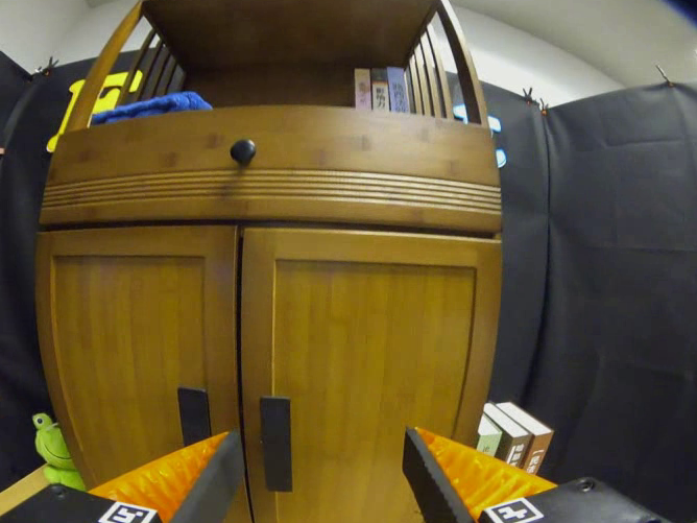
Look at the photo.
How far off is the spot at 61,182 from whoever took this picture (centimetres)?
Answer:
28.5 centimetres
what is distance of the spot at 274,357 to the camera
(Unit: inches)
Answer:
12.5 inches
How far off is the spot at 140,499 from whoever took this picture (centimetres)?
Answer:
6.5 centimetres
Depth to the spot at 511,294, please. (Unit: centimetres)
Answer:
105.7 centimetres
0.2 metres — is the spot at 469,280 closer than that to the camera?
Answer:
No
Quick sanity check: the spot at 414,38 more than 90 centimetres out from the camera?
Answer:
No
